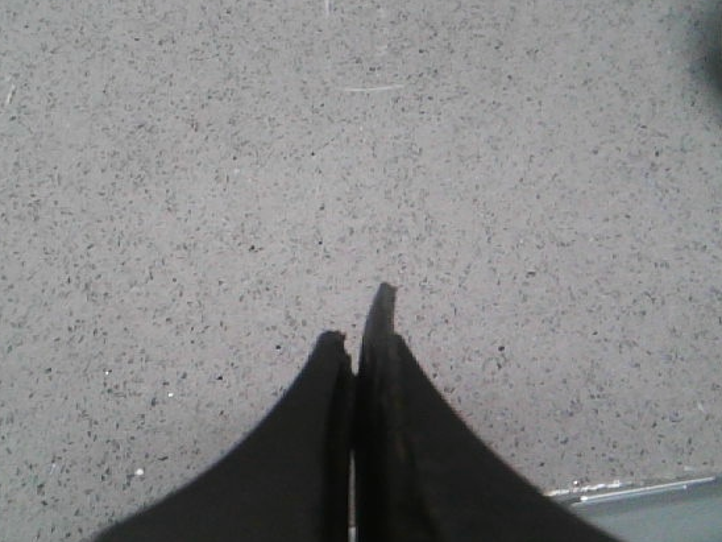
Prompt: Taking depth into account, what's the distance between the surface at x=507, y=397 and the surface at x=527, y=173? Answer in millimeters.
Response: Best guess: 118 mm.

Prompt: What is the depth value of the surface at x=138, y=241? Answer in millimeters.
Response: About 315 mm.

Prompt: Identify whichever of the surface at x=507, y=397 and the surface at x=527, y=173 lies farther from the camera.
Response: The surface at x=527, y=173 is farther.

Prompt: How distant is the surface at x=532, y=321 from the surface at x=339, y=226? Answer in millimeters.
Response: Close to 103 mm.

